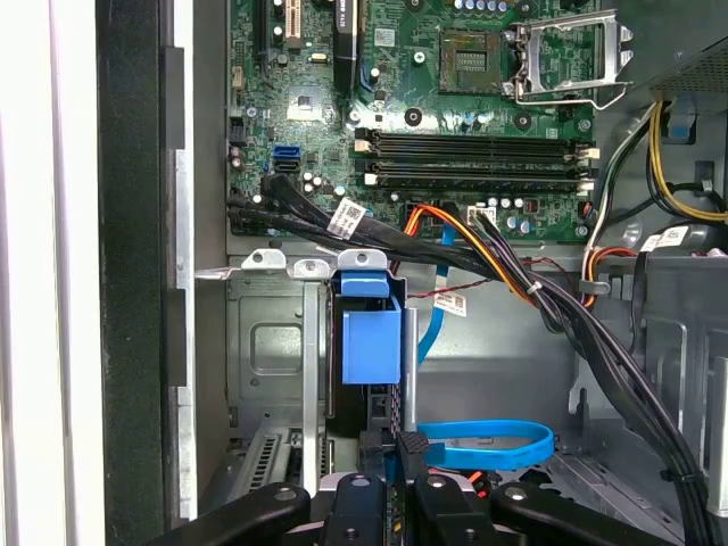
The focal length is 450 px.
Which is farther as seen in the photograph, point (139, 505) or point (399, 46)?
point (399, 46)

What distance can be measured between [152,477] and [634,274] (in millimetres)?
265

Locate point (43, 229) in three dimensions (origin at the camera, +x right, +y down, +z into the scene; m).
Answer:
(-0.218, -0.035, 0.305)

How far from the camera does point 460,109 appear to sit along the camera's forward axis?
0.301 meters

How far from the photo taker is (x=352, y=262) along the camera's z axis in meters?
0.158

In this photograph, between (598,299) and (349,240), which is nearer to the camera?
(349,240)

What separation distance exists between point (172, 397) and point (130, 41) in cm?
11.1

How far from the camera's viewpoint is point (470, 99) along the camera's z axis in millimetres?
301

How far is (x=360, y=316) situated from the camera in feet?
0.527

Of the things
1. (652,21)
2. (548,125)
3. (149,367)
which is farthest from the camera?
(548,125)

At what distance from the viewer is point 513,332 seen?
0.331 m

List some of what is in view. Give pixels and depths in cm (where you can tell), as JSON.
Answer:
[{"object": "metal drive cage", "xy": [312, 375], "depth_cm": 16.3}, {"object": "blue data cable", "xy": [501, 458]}, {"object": "disk", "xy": [371, 341], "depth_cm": 16.2}]

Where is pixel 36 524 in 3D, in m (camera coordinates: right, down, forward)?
(-0.228, 0.172, 0.313)

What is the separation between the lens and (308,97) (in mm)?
293

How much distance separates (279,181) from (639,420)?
0.703 feet

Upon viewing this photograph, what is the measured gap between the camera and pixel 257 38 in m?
0.286

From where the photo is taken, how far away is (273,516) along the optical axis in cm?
9.7

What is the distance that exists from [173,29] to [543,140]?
0.241 metres
